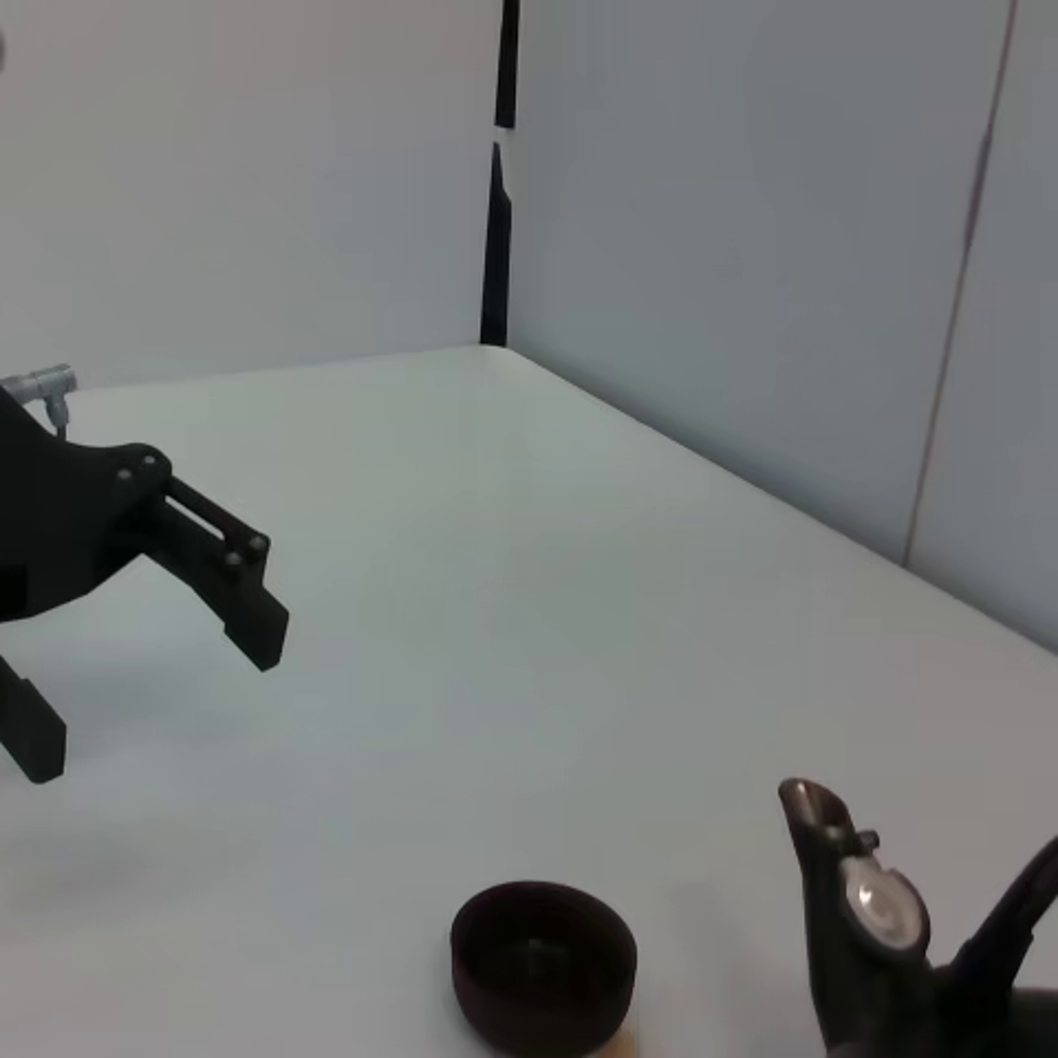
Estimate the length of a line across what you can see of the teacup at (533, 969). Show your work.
Actual span ≈ 4.9 cm
Edge pixels: (452, 969), (635, 969)
Span in the image = 635 - 452 = 183 px
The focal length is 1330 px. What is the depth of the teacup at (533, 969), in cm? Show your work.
Depth = focal length · actual span / span in the image = 1330 · 4.9 / 183 = 35.6 cm
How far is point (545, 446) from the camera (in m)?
0.787
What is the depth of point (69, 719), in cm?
51.2
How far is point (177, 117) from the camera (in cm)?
80.1
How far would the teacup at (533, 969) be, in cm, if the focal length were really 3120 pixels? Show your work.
Depth = focal length · actual span / span in the image = 3120 · 4.9 / 183 = 83.5 cm
